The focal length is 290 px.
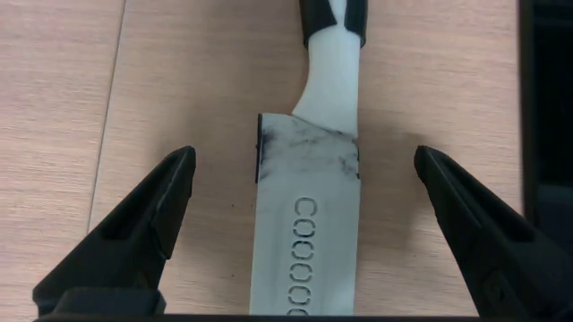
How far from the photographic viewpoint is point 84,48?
0.498 feet

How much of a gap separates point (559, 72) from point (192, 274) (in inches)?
8.14

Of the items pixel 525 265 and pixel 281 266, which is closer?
pixel 525 265

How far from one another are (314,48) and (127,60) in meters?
0.097

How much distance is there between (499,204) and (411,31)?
4.13 inches

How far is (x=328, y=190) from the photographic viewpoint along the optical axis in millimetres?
122

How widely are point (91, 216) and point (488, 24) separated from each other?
0.223 m

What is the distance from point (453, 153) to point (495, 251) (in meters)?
0.076

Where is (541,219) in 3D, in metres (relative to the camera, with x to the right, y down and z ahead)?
(0.120, 0.028, 0.134)

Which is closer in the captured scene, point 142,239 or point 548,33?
point 142,239

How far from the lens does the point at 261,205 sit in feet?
0.401

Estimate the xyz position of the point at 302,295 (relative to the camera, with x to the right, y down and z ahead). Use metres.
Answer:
(0.007, 0.055, 0.118)

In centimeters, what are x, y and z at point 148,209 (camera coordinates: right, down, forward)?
(-4.0, 1.5, 8.6)

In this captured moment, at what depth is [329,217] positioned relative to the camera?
0.397ft

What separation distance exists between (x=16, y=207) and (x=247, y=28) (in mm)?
143

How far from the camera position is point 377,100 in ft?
0.478

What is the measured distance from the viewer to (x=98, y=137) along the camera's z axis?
0.144 m

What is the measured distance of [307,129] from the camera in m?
0.125

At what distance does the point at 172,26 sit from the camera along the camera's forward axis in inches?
6.05

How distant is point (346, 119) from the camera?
0.416ft

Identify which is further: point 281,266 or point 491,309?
point 281,266
